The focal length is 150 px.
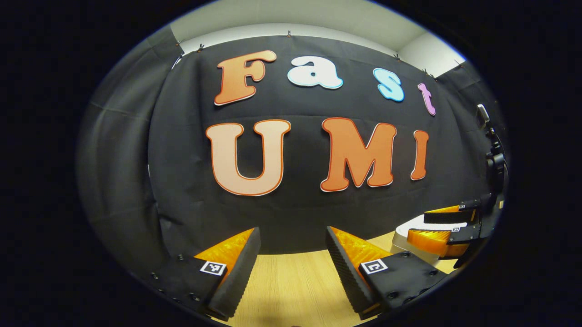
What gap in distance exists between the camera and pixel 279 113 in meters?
0.489

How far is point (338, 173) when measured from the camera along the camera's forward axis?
1.707ft

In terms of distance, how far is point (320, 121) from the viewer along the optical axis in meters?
0.500

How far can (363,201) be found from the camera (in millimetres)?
553

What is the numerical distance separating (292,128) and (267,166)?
0.575 ft

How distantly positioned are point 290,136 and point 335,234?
422 mm

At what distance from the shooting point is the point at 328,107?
503mm

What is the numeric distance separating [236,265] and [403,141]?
0.788 m

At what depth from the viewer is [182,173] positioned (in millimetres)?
442

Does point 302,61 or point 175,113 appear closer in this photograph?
point 175,113

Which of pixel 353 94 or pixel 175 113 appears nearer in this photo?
pixel 175 113

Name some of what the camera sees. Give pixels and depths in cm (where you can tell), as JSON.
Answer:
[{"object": "white garbage bin", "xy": [404, 232], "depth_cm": 26.3}, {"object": "pale wooden desktop", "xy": [291, 286]}]

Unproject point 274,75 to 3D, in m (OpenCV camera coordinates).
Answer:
(-0.067, -0.427, 0.485)

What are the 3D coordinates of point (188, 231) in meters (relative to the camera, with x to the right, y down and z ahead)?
(-0.430, 0.306, 0.436)

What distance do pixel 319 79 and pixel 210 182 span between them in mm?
638

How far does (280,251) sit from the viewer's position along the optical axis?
1.788ft

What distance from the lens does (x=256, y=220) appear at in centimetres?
51.5
